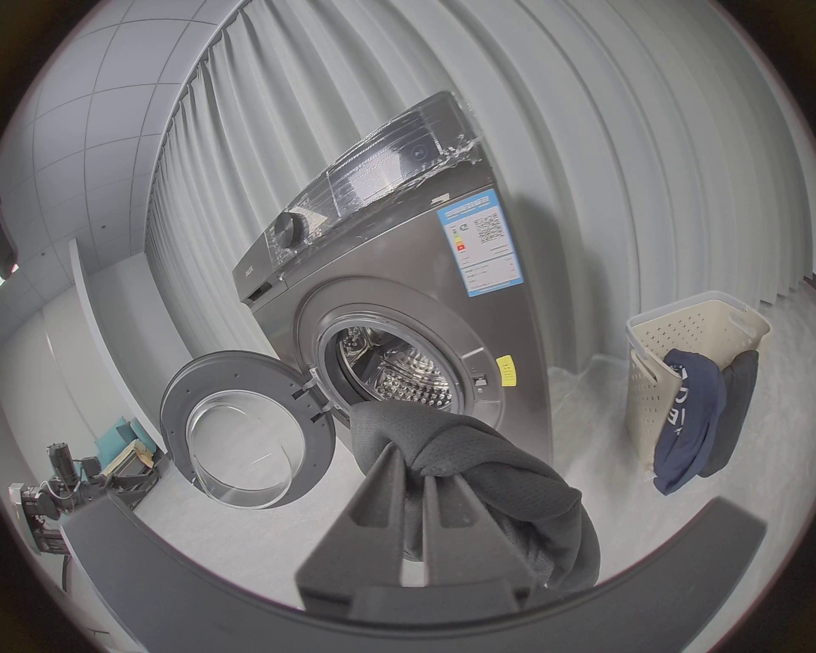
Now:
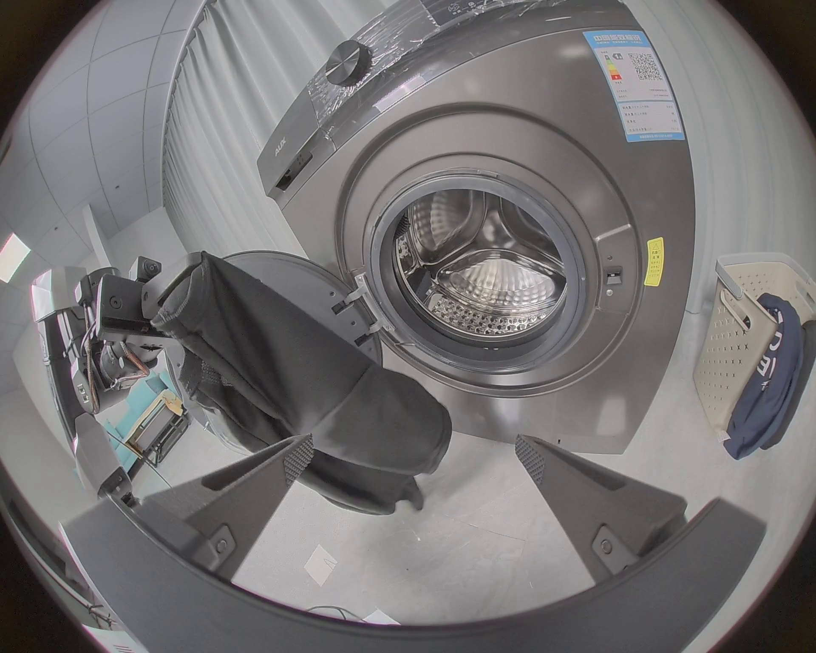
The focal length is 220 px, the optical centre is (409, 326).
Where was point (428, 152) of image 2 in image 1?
[346, 300]
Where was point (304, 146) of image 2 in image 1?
[265, 280]
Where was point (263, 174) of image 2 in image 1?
[237, 284]
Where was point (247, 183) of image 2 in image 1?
[225, 253]
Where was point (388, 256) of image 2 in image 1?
[333, 357]
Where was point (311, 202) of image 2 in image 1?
[274, 315]
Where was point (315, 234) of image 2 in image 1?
[278, 336]
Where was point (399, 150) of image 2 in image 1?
[328, 296]
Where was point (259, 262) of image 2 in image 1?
[237, 361]
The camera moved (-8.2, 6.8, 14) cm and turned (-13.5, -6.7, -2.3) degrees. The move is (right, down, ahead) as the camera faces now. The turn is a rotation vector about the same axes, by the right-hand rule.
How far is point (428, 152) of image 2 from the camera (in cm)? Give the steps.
Match in image 1: (346, 300)
Lens distortion: too large to triangulate
Depth by eye ≈ 21.3 cm
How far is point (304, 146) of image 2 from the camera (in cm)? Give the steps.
Match in image 1: (265, 280)
Lens distortion: too large to triangulate
Depth by eye ≈ 24.9 cm
